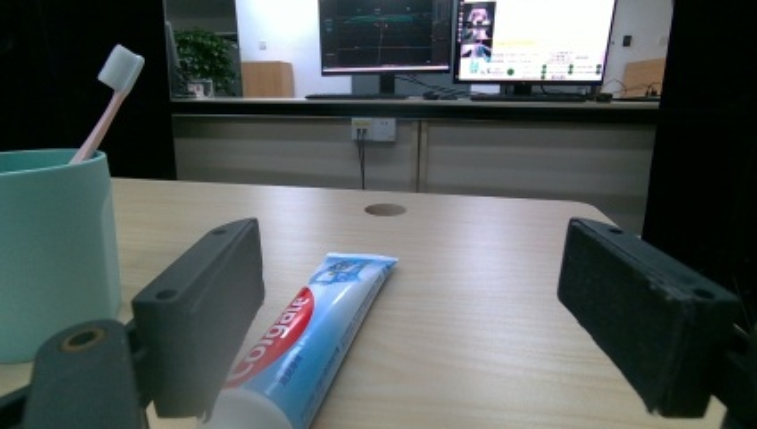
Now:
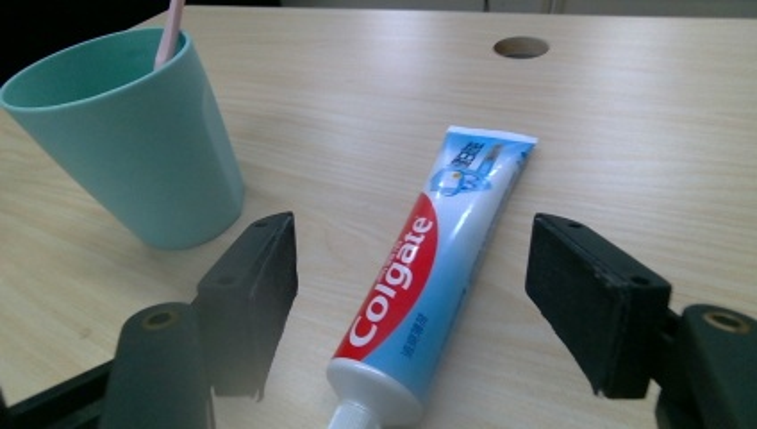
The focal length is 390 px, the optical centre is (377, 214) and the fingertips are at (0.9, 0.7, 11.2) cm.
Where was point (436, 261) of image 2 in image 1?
[312, 321]
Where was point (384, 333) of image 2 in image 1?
[260, 367]
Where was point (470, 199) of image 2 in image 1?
[343, 286]
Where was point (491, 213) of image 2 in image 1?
[362, 298]
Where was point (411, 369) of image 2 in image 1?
[285, 392]
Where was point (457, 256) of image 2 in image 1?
[331, 322]
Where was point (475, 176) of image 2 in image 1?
[347, 274]
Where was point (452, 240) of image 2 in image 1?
[327, 312]
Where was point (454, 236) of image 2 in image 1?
[329, 309]
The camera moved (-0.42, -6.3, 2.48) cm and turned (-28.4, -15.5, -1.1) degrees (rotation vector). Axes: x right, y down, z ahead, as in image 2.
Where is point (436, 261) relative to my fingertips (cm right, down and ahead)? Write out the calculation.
Same point in image 1: (312, 321)
Lens distortion: small
Corrected for the turn = (312, 321) rotated by (28.4, 15.5, 1.1) degrees = (420, 122)
Shift in y = 122 - 261 = -139 px
Pixels from centre = 122 - 214 = -92 px
Depth = (focal length * move down - pixels from centre * move ahead) / shift = (390 * (-6.3) - (-92) * 2.48) / (-139) = (-2457 - (-228.16)) / (-139) = -2228.84 / (-139) = 16.0 cm
Right of the camera = (x - centre x) * depth / focal length = (436 - 377) * 16.0 / 390 = 2.4 cm
Down from the camera = (y - centre y) * depth / focal length = (261 - 214) * 16.0 / 390 = 1.9 cm
Offset = (right, down, depth) - fingertips = (2.4, 1.9, 16.0) - (0.9, 0.7, 11.2) = (1.5, 1.2, 4.8) cm
Between the fingers? no
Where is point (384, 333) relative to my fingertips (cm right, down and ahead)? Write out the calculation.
Same point in image 1: (260, 367)
Lens distortion: small
Corrected for the turn = (260, 367) rotated by (28.4, 15.5, 1.1) degrees = (374, 162)
Shift in y = 162 - 333 = -171 px
Pixels from centre = 162 - 214 = -52 px
Depth = (focal length * move down - pixels from centre * move ahead) / shift = (390 * (-6.3) - (-52) * 2.48) / (-171) = (-2457 - (-128.96)) / (-171) = -2328.04 / (-171) = 13.6 cm
Right of the camera = (x - centre x) * depth / focal length = (384 - 377) * 13.6 / 390 = 0.2 cm
Down from the camera = (y - centre y) * depth / focal length = (333 - 214) * 13.6 / 390 = 4.1 cm
Offset = (right, down, depth) - fingertips = (0.2, 4.1, 13.6) - (0.9, 0.7, 11.2) = (-0.7, 3.4, 2.4) cm
Between the fingers? no
